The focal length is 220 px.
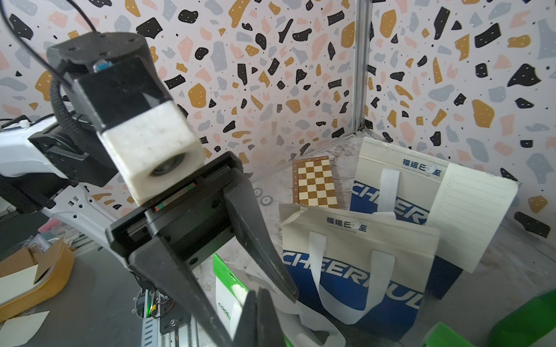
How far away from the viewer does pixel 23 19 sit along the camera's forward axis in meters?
0.42

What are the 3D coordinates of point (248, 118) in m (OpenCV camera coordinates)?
(-0.101, -0.173, 0.740)

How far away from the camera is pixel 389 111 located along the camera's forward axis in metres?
0.76

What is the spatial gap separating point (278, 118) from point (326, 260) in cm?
53.3

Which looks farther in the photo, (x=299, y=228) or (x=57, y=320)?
(x=57, y=320)

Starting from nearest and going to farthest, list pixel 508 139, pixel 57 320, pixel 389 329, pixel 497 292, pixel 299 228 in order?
pixel 299 228, pixel 389 329, pixel 497 292, pixel 508 139, pixel 57 320

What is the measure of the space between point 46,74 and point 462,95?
968 mm

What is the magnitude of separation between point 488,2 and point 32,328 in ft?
4.08

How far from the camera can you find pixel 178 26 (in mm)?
542

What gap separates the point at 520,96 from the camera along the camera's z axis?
1.510 ft

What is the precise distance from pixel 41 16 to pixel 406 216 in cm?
82.3

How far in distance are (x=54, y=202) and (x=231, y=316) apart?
0.34 metres

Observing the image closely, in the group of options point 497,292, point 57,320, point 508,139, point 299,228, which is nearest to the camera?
point 299,228

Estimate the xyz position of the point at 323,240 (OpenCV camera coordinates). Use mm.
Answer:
(65, 91, 331)

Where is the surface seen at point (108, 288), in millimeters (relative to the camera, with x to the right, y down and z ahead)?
(-476, 301, 578)

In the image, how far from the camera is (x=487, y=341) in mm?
397

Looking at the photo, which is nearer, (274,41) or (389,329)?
(389,329)

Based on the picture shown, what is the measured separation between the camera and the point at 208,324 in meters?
0.11

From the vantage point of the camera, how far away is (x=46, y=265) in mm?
568

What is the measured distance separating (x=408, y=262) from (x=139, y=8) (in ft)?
2.30

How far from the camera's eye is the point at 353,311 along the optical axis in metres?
0.36

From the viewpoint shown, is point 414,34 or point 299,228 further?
point 414,34

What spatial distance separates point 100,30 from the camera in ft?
1.59
